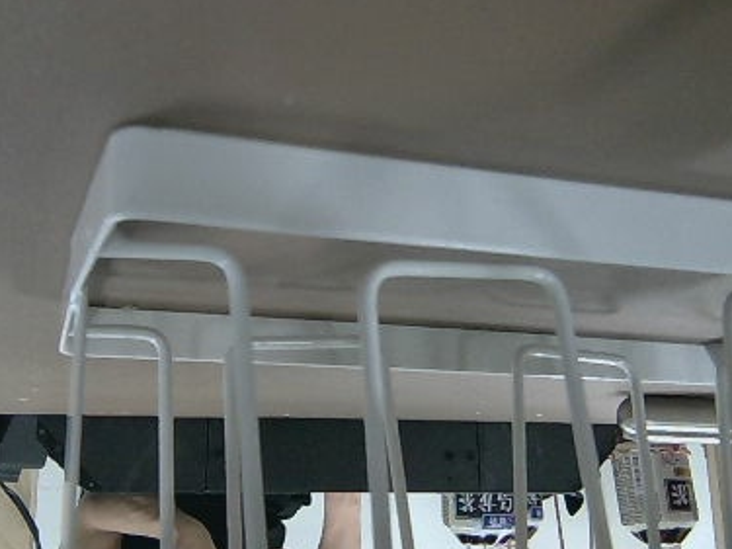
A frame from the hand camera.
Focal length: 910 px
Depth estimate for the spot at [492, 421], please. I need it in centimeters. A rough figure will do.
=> It's roughly 62 cm from the lens.
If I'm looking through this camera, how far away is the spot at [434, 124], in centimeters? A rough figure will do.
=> About 14 cm from the camera.
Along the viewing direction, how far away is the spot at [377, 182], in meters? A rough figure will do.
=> It's 0.14 m away.
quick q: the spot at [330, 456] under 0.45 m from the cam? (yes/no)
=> no
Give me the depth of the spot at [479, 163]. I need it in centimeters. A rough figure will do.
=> Around 15 cm.
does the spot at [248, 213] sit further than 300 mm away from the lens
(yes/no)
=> no
